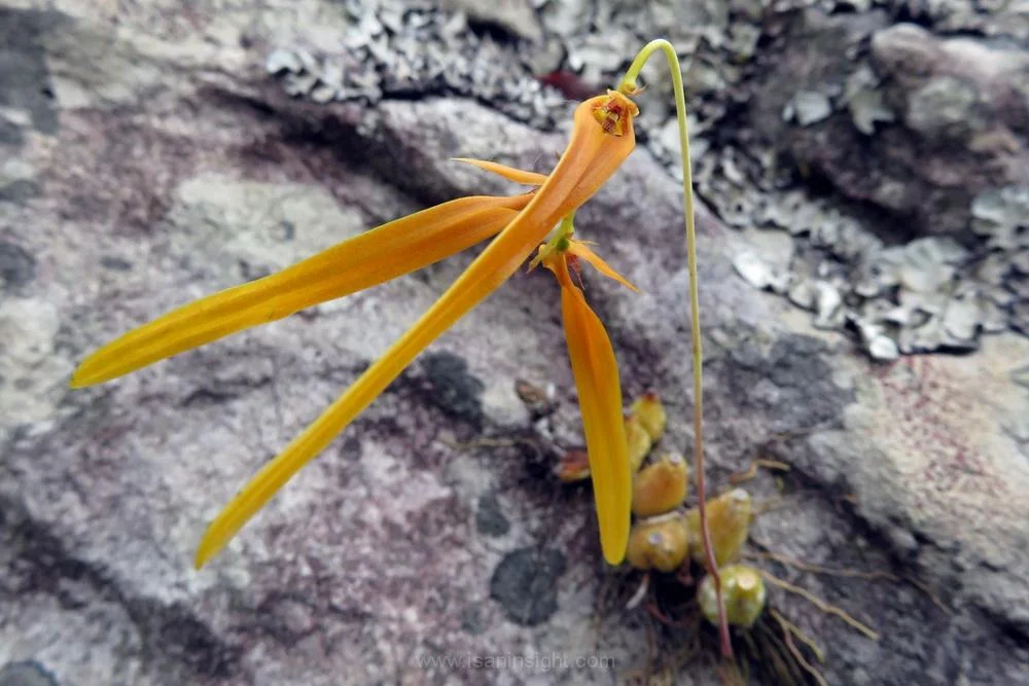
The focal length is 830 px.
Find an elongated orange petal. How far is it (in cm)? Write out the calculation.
Location: (446, 310)
Edge pixels: (194, 561), (631, 124)
Size in pixels = √((631 - 194)² + (561 - 124)²) = 618 px
Physical size ≈ 3.9 cm
Distance = focal length × physical size / size in pixels = 830 × 3.9 / 618 = 5.2 cm
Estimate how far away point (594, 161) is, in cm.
5.6
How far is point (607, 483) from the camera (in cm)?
6.6
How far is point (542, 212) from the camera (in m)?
0.05
